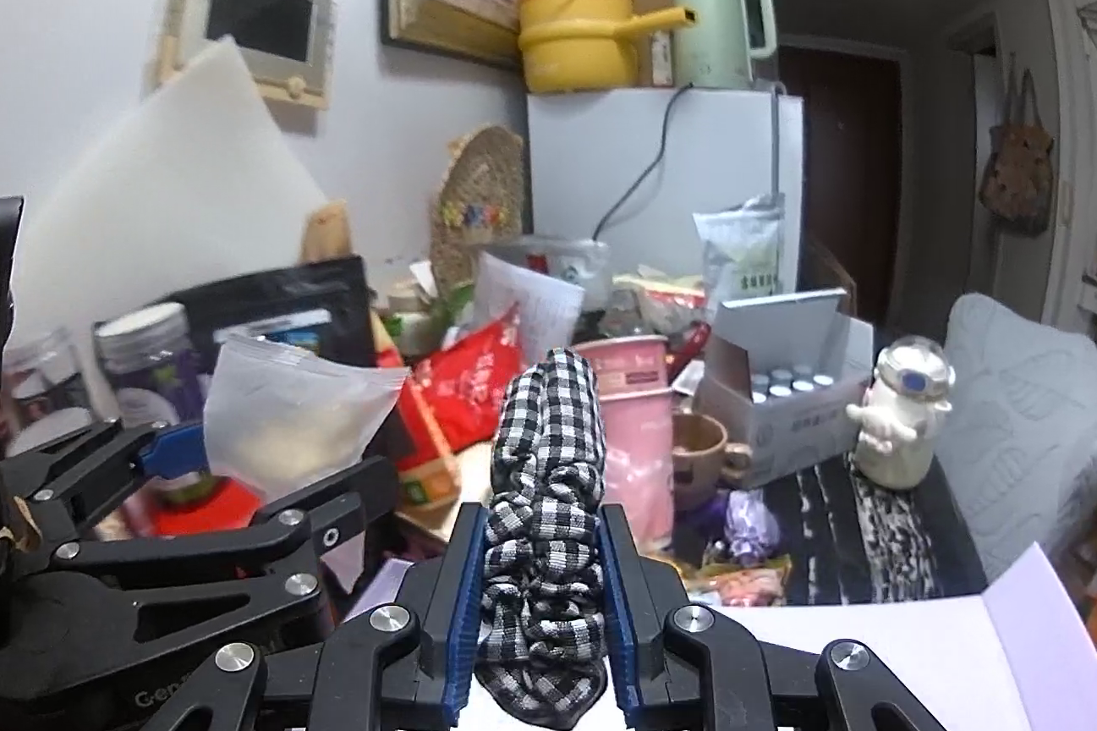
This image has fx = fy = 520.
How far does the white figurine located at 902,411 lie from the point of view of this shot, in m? Looks like 0.443m.
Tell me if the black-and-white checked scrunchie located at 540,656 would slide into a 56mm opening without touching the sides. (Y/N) Y
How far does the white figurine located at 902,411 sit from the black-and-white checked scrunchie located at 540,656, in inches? 20.2in
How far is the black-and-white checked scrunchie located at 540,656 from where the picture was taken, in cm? About 9.0cm from the camera.
